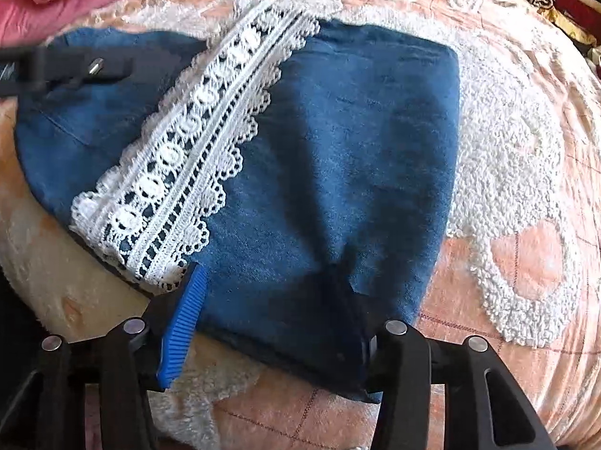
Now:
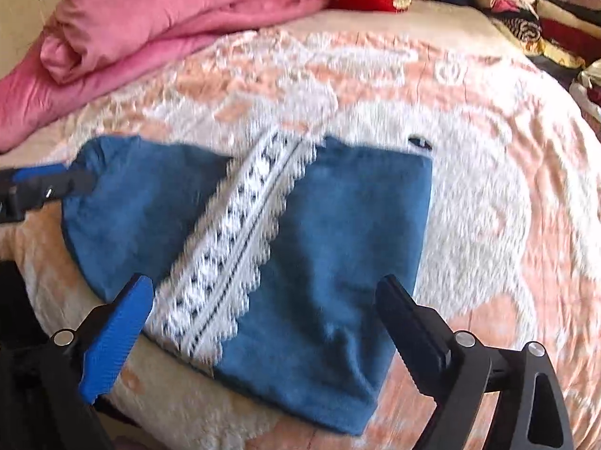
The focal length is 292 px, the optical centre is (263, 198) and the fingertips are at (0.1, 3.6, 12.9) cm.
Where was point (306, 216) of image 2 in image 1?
[307, 88]
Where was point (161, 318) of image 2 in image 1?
[102, 219]
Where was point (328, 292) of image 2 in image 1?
[336, 186]
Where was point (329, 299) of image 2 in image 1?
[337, 196]
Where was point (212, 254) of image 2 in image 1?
[178, 131]
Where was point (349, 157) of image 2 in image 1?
[359, 36]
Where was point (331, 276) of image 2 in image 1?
[340, 164]
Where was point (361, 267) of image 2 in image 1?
[381, 156]
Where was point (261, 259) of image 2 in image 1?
[245, 135]
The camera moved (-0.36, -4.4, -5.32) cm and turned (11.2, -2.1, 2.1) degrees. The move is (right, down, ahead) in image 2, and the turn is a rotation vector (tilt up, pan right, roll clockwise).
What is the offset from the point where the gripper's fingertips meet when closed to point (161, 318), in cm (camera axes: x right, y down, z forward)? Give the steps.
In image 1: (102, 219)
Lens distortion: large, but it mostly cancels out here
With the camera's turn undone = (102, 219) rotated by (-11.2, 2.1, -2.1) degrees = (112, 283)
Parallax in x = 112 - 161 = -49 px
Pixels from centre = 112 - 263 = -151 px
Depth = (focal length * move right - pixels from centre * move ahead) / parallax = (292 * (-0.36) - (-151) * (-5.32)) / (-49) = (-105.12 - 803.32) / (-49) = -908.44 / (-49) = 18.5 cm
Right of the camera ~ -7.2 cm
Down from the camera ~ 8.5 cm
Offset = (right, down, depth) - fingertips = (-7.2, 8.5, 18.5) - (0.1, 3.6, 12.9) = (-7.3, 4.9, 5.6) cm
Between the fingers? no
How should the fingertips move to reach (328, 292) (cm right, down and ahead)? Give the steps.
In image 1: (336, 186)
Lens distortion: too large to triangulate
Depth ~ 17.4 cm
Right of the camera ~ 4.1 cm
Down from the camera ~ 5.9 cm
Offset = (right, down, depth) - fingertips = (4.1, 5.9, 17.4) - (0.1, 3.6, 12.9) = (4.0, 2.3, 4.5) cm
Between the fingers? no
